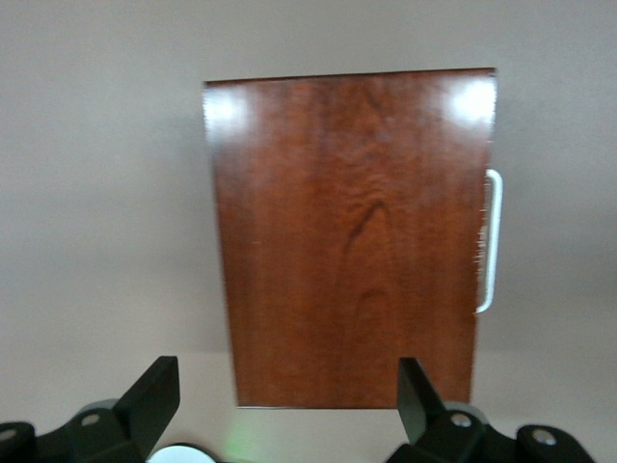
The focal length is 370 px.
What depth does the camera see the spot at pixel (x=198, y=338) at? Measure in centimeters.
about 64.0 cm
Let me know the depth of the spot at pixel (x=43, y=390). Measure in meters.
about 0.687 m
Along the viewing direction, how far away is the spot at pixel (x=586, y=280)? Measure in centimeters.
about 57.5 cm
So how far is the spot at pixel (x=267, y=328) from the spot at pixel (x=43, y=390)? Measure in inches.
about 22.5 in
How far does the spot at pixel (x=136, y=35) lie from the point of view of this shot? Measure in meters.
about 0.526 m
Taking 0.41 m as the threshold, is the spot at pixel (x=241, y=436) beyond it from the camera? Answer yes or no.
yes
